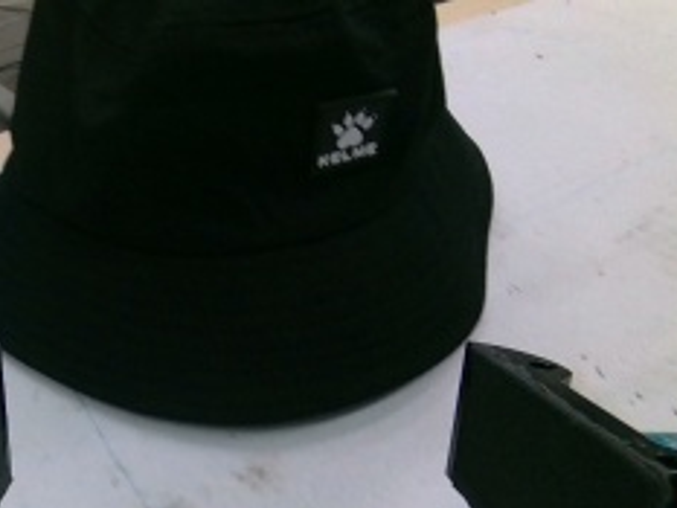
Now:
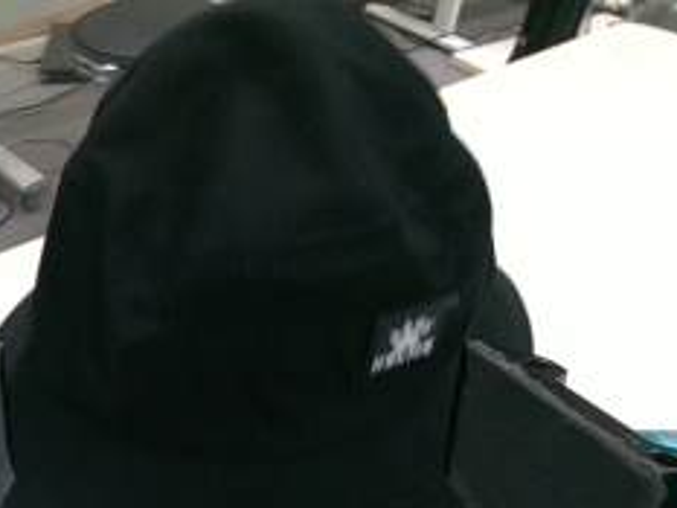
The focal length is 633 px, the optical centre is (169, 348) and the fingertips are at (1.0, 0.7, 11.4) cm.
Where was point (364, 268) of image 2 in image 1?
[306, 52]
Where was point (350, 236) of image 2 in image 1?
[292, 20]
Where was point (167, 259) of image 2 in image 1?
[129, 47]
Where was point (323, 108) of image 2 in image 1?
out of view
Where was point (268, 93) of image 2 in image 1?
out of view
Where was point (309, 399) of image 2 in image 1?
[260, 193]
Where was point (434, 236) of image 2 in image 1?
[377, 36]
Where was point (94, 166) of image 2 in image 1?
out of view
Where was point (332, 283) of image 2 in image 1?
[276, 64]
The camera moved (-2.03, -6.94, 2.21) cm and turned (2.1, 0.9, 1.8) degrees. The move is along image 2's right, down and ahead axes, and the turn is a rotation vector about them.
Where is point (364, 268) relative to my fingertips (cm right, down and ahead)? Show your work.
Match in image 1: (306, 52)
Lens distortion: small
Corrected for the turn = (306, 52) rotated by (-2.1, -0.9, -1.8) degrees = (285, 77)
Disparity in y = 77 - 268 = -191 px
Pixels from centre = 77 - 348 = -271 px
Depth = (focal length × move down - pixels from centre × move ahead) / disparity = (633 × (-6.94) - (-271) × 2.21) / (-191) = (-4393.02 - (-598.91)) / (-191) = -3794.11 / (-191) = 19.9 cm
Right of the camera = (x - centre x) × depth / focal length = (364 - 169) × 19.9 / 633 = 6.1 cm
Down from the camera = (y - centre y) × depth / focal length = (268 - 348) × 19.9 / 633 = -2.5 cm
Offset = (right, down, depth) - fingertips = (6.1, -2.5, 19.9) - (1.0, 0.7, 11.4) = (5.1, -3.2, 8.5) cm
Would the fingertips close on that exact spot? no
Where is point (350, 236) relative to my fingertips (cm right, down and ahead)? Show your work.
Match in image 1: (292, 20)
Lens distortion: small
Corrected for the turn = (292, 20) rotated by (-2.1, -0.9, -1.8) degrees = (270, 46)
Disparity in y = 46 - 236 = -190 px
Pixels from centre = 46 - 348 = -302 px
Depth = (focal length × move down - pixels from centre × move ahead) / disparity = (633 × (-6.94) - (-302) × 2.21) / (-190) = (-4393.02 - (-667.42)) / (-190) = -3725.6 / (-190) = 19.6 cm
Right of the camera = (x - centre x) × depth / focal length = (350 - 169) × 19.6 / 633 = 5.6 cm
Down from the camera = (y - centre y) × depth / focal length = (236 - 348) × 19.6 / 633 = -3.5 cm
Offset = (right, down, depth) - fingertips = (5.6, -3.5, 19.6) - (1.0, 0.7, 11.4) = (4.6, -4.2, 8.2) cm
Would the fingertips close on that exact spot? no
